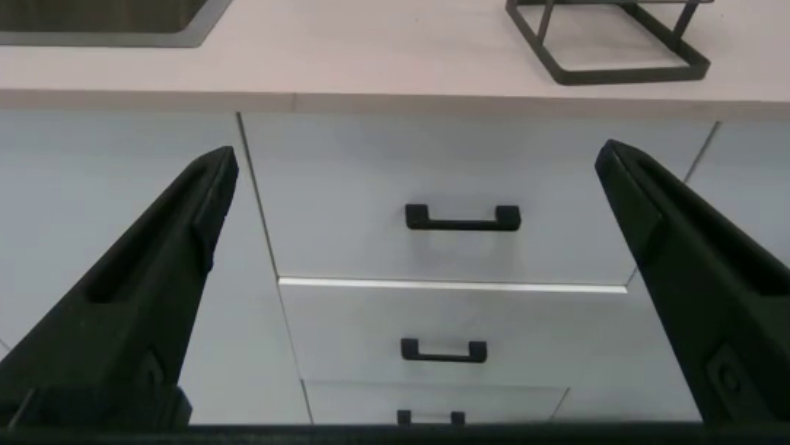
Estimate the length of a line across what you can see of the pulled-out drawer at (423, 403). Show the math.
Actual span: about 36.2 cm
Edge pixels: (309, 403), (558, 403)
Apparent span = 558 - 309 = 249 px
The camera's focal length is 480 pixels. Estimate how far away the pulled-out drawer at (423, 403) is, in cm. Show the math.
Depth = focal length * actual span / apparent span = 480 * 36.2 / 249 = 69.8 cm
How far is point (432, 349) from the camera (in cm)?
58.0
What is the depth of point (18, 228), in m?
0.455
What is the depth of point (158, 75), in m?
0.353
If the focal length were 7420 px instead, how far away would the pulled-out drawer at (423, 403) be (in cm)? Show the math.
Depth = focal length * actual span / apparent span = 7420 * 36.2 / 249 = 1078.7 cm
